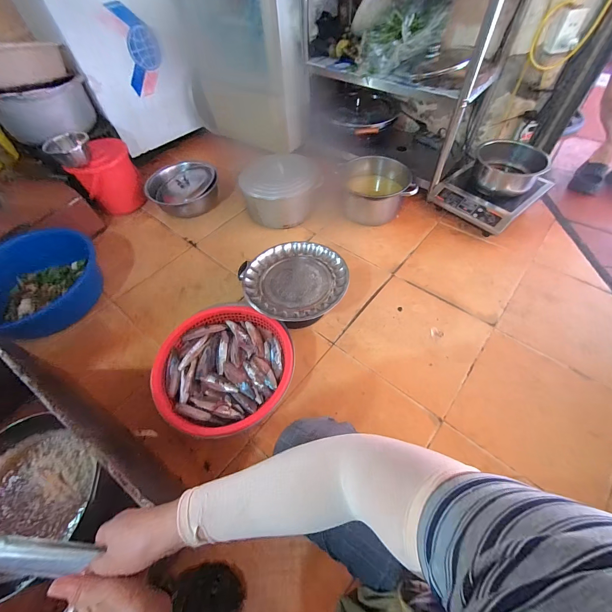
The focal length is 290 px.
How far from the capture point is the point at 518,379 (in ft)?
2.992

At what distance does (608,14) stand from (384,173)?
885mm

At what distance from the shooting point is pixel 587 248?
3.972 ft

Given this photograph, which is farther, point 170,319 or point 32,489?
point 170,319

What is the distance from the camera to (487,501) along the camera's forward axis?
186 mm

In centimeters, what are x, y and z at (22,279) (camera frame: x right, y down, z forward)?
(-114.7, -10.7, 118.2)

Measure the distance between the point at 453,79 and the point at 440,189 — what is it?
39.7cm

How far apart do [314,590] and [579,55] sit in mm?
1984

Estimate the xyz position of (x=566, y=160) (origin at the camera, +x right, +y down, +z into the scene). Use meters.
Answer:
(1.416, -0.792, 1.586)

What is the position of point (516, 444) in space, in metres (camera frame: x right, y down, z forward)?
(0.596, 0.392, 0.829)

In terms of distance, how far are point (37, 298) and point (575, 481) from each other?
1933mm

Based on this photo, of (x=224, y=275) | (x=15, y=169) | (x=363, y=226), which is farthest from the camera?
(x=15, y=169)

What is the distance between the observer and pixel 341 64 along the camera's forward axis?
1.339 meters

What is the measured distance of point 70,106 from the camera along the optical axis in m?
1.433

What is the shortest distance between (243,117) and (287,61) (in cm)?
56.9

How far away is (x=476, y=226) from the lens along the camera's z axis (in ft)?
4.148

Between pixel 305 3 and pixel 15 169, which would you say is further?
pixel 15 169

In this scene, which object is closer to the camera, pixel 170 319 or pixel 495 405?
pixel 495 405

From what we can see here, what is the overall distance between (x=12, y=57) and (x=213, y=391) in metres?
1.649

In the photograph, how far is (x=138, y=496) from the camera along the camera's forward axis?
533mm

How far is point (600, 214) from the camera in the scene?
134.8cm

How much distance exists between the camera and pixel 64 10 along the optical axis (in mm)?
1265

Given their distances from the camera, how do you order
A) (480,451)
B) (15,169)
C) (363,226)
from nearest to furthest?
(480,451) < (363,226) < (15,169)
